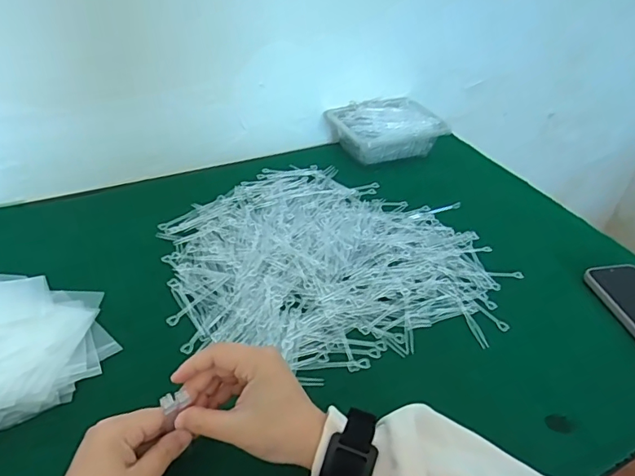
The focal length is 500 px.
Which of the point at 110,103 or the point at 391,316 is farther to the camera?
the point at 110,103

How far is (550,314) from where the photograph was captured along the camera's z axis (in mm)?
647

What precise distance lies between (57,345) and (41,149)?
1.076ft

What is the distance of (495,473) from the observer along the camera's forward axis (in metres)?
0.368

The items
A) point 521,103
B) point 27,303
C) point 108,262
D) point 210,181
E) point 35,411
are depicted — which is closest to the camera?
point 35,411

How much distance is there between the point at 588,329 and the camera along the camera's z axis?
1.974 feet

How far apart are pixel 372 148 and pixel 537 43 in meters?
0.454

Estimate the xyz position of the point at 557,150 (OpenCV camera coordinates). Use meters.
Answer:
(0.579, -0.212, 1.208)

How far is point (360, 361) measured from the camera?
501mm

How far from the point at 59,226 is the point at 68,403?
0.268 m

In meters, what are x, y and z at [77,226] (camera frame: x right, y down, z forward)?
(-0.307, -0.015, 0.642)

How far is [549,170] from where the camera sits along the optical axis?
1249mm

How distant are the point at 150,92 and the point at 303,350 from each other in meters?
0.442

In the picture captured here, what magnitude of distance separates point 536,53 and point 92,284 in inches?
35.31

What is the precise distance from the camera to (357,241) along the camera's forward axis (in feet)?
2.073

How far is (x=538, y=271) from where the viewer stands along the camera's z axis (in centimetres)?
65.0

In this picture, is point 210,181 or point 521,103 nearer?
point 210,181

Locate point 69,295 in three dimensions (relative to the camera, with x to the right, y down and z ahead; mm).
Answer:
(-266, 62, 539)

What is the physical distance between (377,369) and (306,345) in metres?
0.074

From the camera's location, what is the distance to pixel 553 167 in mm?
1274

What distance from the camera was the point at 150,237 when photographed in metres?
0.634

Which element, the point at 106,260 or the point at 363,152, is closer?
the point at 106,260

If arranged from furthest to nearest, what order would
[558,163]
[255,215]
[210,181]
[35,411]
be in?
[558,163] → [210,181] → [255,215] → [35,411]
